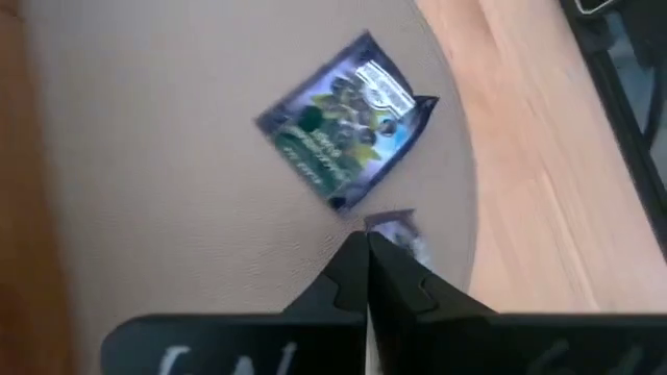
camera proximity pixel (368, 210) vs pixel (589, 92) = pixel (368, 210)
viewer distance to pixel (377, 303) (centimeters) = 8.2
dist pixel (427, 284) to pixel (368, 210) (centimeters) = 10.4
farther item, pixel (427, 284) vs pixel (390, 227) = pixel (390, 227)
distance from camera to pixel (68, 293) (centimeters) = 14.3
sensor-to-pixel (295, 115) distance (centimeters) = 16.9
